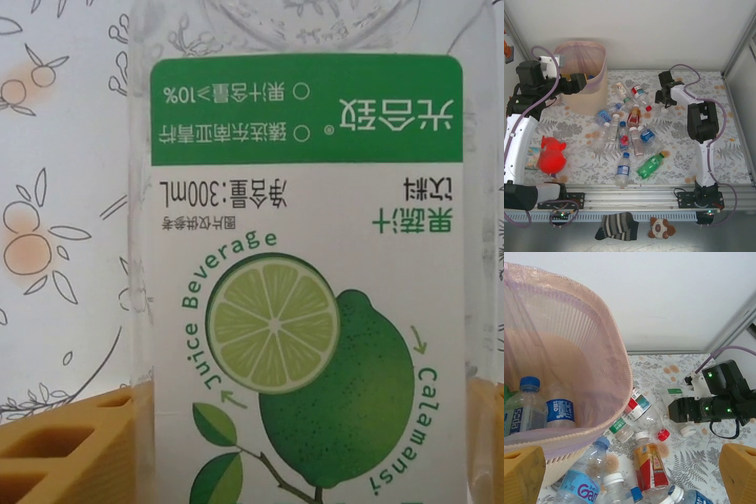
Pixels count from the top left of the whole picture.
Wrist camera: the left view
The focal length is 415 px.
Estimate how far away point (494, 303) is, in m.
0.11
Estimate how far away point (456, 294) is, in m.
0.07
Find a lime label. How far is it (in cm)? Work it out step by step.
Position in the image: (312, 285)
Edges: (154, 281), (461, 278)
Size in the image = sqrt((461 - 154)**2 + (281 - 278)**2) = 307 px
Actual size ~ 5.3 cm
Depth = focal length * actual size / size in the image = 415 * 5.3 / 307 = 7.2 cm
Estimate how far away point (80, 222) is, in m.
0.11
